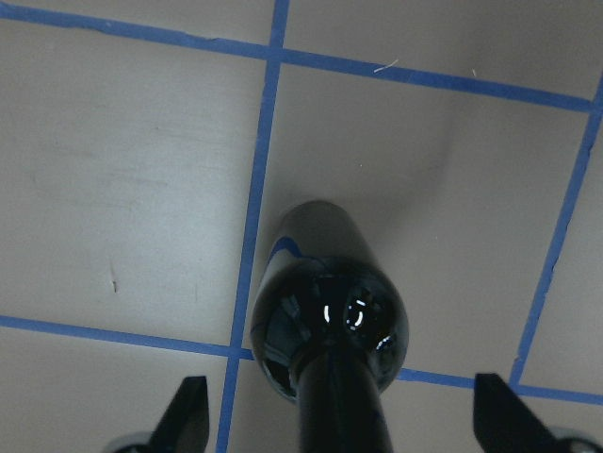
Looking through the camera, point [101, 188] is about 33.3 centimetres away.
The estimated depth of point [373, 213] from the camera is 33.9 centimetres.
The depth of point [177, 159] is 32.9 centimetres.
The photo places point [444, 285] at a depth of 35.4 centimetres.
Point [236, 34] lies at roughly 30.8 centimetres from the camera.
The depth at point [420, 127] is 32.4 centimetres.
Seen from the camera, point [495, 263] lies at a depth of 35.0 centimetres.
